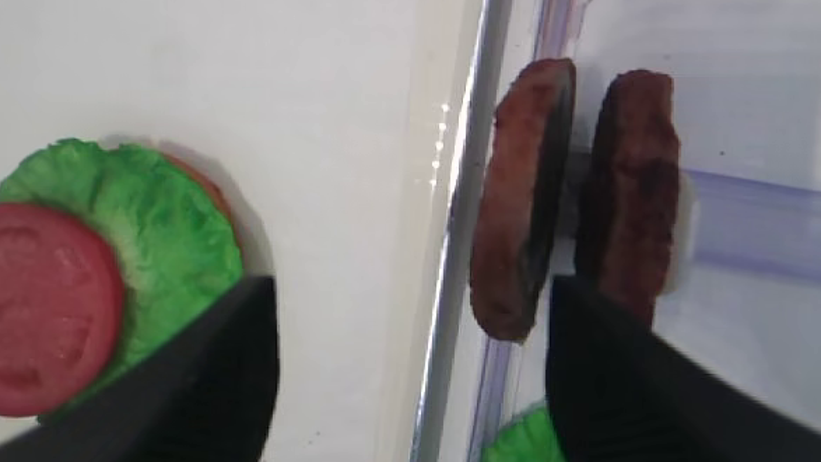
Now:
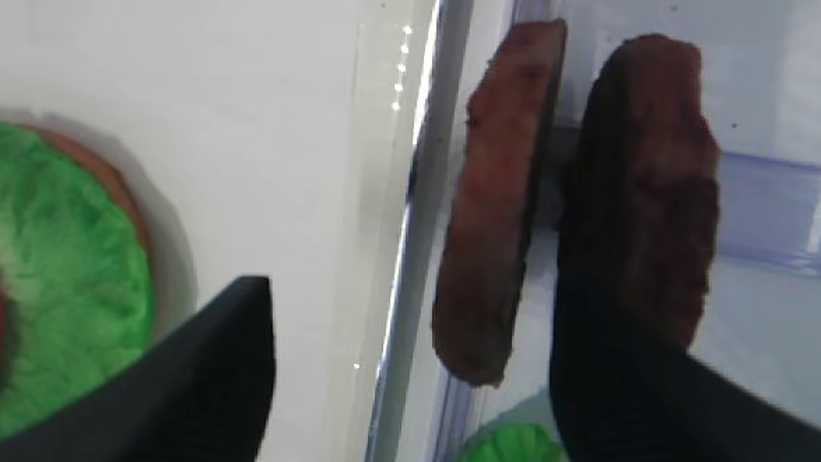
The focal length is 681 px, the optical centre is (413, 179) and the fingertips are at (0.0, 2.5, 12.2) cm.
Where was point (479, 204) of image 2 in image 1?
[502, 180]
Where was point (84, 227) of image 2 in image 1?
[193, 228]
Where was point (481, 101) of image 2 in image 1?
[504, 109]
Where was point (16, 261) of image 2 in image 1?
[137, 255]
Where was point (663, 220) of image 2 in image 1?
[637, 192]
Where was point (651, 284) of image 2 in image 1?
[629, 238]
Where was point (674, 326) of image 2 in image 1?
[648, 271]
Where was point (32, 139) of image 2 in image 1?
[156, 157]
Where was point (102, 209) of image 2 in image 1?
[208, 214]
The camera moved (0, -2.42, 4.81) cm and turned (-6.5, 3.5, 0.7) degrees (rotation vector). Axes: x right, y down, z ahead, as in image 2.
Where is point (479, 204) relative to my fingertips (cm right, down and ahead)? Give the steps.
Match in image 1: (502, 180)
Lens distortion: small
With the camera's turn undone = (502, 180) rotated by (6.5, -3.5, -0.7) degrees = (460, 102)
Disparity in y = 102 − 204 = -102 px
Pixels from centre = 102 − 179 = -77 px
Depth = (focal length × move down − pixels from centre × move ahead) / disparity = (681 × (-2.42) − (-77) × 4.81) / (-102) = (-1648.02 − (-370.37)) / (-102) = -1277.65 / (-102) = 12.5 cm
Right of the camera = (x − centre x) × depth / focal length = (479 − 413) × 12.5 / 681 = 1.2 cm
Down from the camera = (y − centre y) × depth / focal length = (204 − 179) × 12.5 / 681 = 0.5 cm
From the fingertips = (right, down, depth) − fingertips = (1.2, 0.5, 12.5) − (0.0, 2.5, 12.2) = (1.2, -2.0, 0.3) cm
Would closing now pinch that exact spot? no
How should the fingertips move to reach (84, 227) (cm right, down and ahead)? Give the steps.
Match in image 1: (193, 228)
Lens distortion: small
With the camera's turn undone = (193, 228) rotated by (6.5, -3.5, -0.7) degrees = (147, 154)
Disparity in y = 154 − 227 = -73 px
Pixels from centre = 154 − 179 = -25 px
Depth = (focal length × move down − pixels from centre × move ahead) / disparity = (681 × (-2.42) − (-25) × 4.81) / (-73) = (-1648.02 − (-120.25)) / (-73) = -1527.77 / (-73) = 20.9 cm
Right of the camera = (x − centre x) × depth / focal length = (84 − 413) × 20.9 / 681 = -10.1 cm
Down from the camera = (y − centre y) × depth / focal length = (227 − 179) × 20.9 / 681 = 1.5 cm
From the fingertips = (right, down, depth) − fingertips = (-10.1, 1.5, 20.9) − (0.0, 2.5, 12.2) = (-10.1, -1.0, 8.7) cm
Would closing now pinch that exact spot? no
